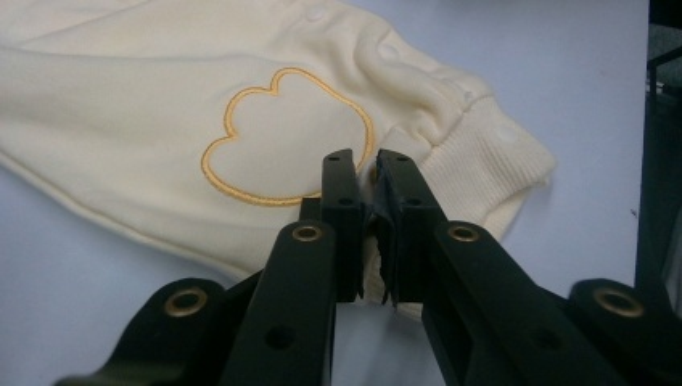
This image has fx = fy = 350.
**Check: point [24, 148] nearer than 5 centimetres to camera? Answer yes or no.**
no

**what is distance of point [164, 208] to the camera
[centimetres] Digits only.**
10.6

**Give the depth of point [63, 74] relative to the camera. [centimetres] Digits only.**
12.5

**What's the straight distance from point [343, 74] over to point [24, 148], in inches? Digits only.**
4.4

